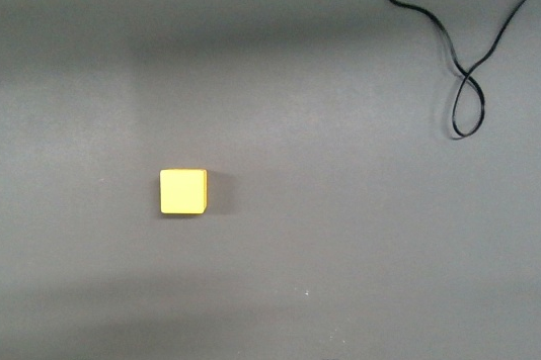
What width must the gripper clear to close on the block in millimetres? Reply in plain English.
The width across the block works out to 53mm.

